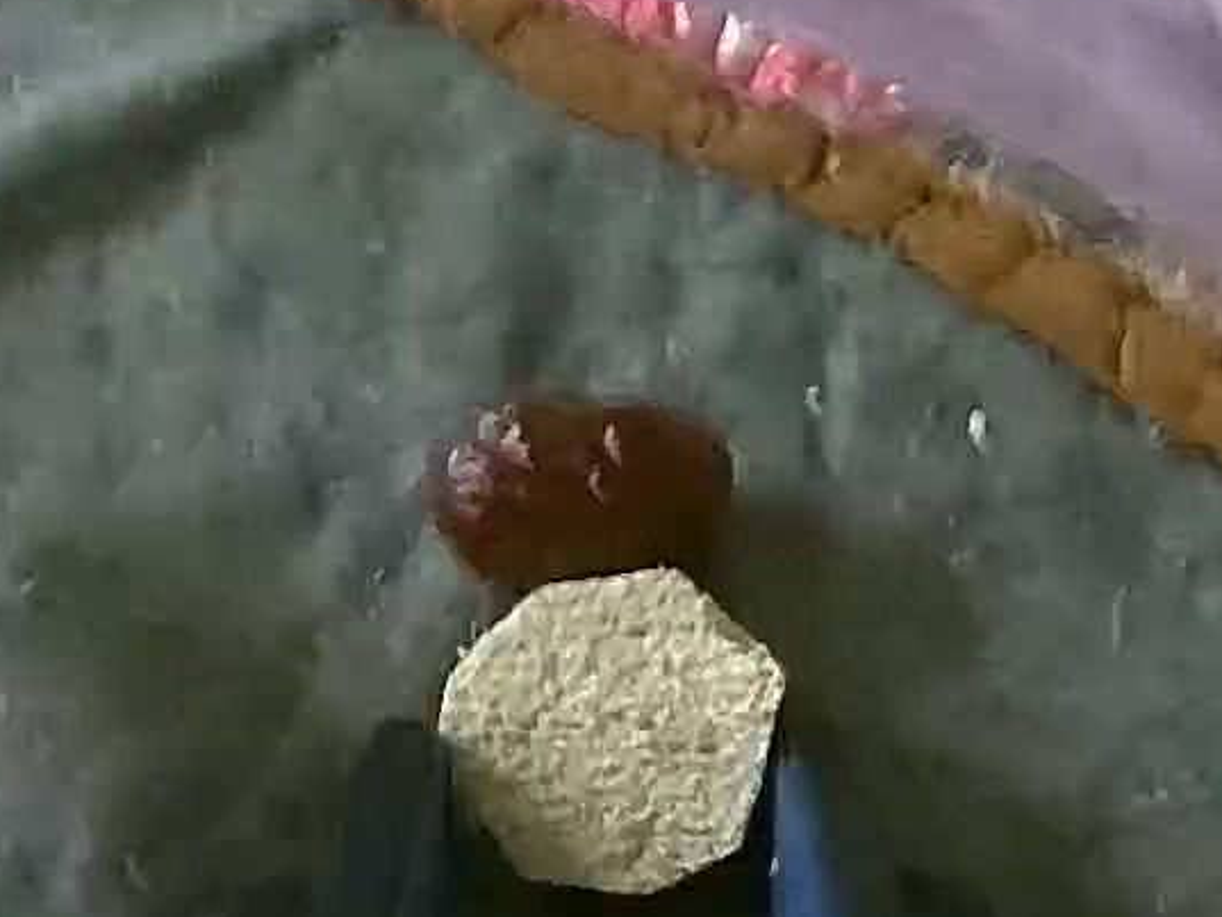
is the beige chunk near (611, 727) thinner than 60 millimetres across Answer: Yep.
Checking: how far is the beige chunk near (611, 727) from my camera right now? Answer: 0.12 metres.
